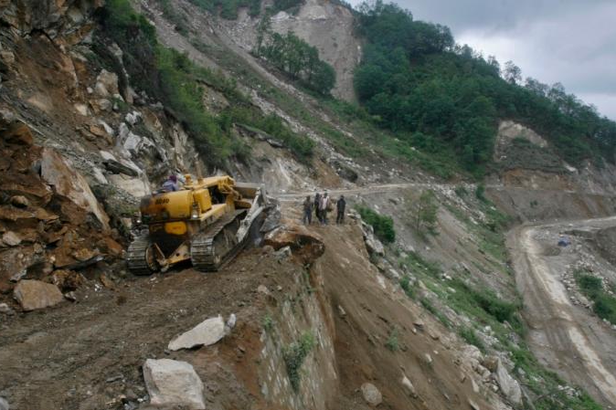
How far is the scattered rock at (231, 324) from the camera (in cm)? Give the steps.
Edge pixels: (233, 313), (228, 333)
True size ~ 28.1 cm
Size in pixels = sqrt((233 - 228)**2 + (333 - 313)**2) = 21 px
Focal length ~ 490 px
Distance from the camera = focal length * true size / size in pixels = 490 * 28.1 / 21 = 655.7 cm
